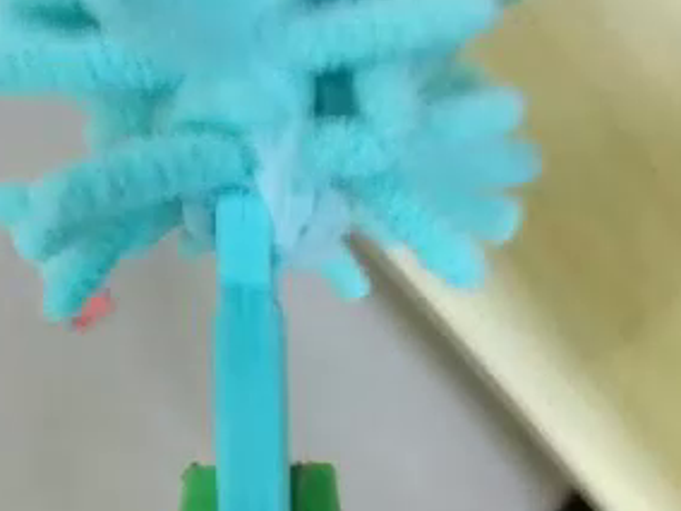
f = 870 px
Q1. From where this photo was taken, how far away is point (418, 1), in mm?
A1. Roughly 96 mm from the viewpoint.

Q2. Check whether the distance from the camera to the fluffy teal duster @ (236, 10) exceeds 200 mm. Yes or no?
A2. no

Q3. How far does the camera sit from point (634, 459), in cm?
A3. Approximately 24.0 cm.

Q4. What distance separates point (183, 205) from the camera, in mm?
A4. Depth: 108 mm.

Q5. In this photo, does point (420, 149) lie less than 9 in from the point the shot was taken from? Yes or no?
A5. yes

